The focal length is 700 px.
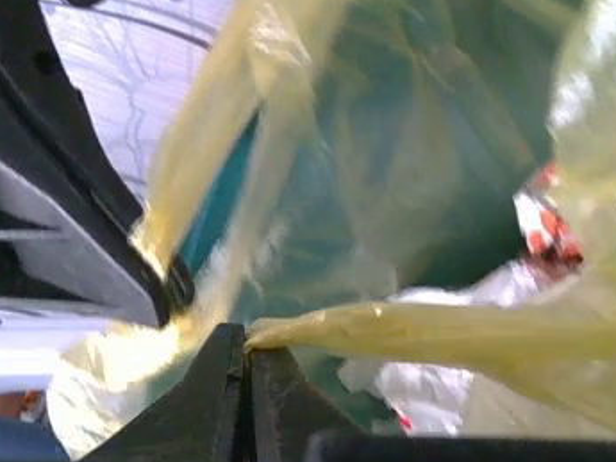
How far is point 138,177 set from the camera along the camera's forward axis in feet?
2.692

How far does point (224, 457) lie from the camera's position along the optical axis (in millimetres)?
78

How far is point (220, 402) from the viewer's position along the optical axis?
9.6 centimetres

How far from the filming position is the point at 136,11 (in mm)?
734

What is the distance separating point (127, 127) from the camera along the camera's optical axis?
2.582 ft

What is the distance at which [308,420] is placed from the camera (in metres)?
0.090

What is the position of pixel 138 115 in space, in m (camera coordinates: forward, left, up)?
(0.785, 0.195, 0.133)

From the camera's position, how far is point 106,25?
727 millimetres

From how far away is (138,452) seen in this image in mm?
78

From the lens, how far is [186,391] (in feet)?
0.328

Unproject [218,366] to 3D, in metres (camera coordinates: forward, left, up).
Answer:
(0.112, 0.015, -0.022)

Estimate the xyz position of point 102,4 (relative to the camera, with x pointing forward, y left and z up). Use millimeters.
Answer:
(715, 216, 238)
